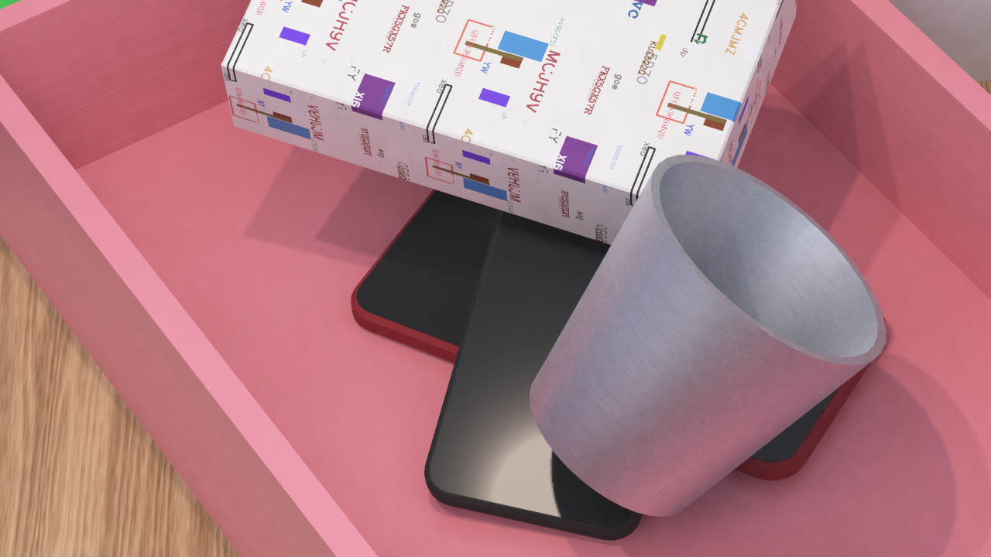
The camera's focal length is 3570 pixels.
### The spot at pixel x=276, y=418: more than 2000 mm from the lens or not? (Y/N)
N.

### What's the distance to the cup at x=687, y=353 from the camera position? Use mm. Leave out the unit.
1004

### Let me know the depth of the spot at pixel x=480, y=153. Use mm. Leave out the unit.
1086

### Checking: how far is the spot at pixel x=529, y=117 from my camera right now? Use mm. Leave out the unit.
1084

### For this image, is the spot at pixel x=231, y=238 less than 800 mm away from the camera? (Y/N)
N.

